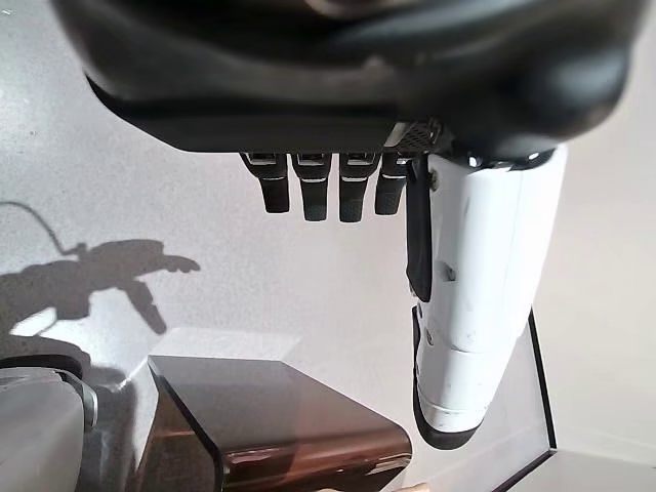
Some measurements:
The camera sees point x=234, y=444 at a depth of 32 cm.
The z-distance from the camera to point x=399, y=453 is 44 cm.
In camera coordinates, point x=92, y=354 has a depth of 55 cm.
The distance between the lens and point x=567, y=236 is 151 cm.
